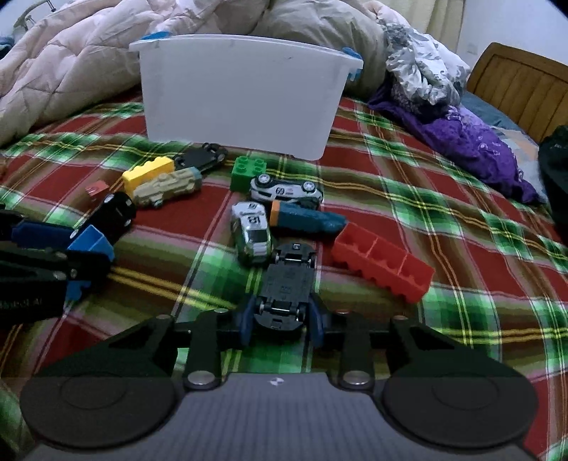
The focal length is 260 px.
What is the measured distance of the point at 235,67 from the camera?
9.03 inches

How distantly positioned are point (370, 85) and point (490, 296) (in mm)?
604

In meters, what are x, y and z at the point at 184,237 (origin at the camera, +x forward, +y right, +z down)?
(0.186, -0.070, 0.000)

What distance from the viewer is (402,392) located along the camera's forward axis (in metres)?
0.047

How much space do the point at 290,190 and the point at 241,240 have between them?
2.50 inches

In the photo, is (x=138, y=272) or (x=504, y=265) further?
(x=504, y=265)

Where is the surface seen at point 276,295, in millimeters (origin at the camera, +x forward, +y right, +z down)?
(135, -2, 30)

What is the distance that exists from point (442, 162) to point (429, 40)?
404 mm

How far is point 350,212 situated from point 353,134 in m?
0.234

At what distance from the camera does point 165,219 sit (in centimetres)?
19.7

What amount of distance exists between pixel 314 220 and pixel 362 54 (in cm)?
56.6

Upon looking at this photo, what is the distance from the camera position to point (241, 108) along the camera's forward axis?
269 millimetres

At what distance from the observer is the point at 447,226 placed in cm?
24.7

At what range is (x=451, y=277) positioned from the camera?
0.189m

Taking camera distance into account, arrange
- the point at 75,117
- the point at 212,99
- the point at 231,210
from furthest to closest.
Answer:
1. the point at 75,117
2. the point at 212,99
3. the point at 231,210

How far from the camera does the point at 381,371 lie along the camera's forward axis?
0.410ft

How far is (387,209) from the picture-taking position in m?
0.248

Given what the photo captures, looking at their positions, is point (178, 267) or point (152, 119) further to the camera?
point (152, 119)

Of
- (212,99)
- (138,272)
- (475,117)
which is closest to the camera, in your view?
(138,272)

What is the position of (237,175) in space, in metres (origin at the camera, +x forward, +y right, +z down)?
(0.227, -0.038, -0.055)

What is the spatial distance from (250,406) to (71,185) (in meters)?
0.290

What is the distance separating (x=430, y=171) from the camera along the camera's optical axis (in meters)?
0.350

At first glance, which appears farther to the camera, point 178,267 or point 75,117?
point 75,117
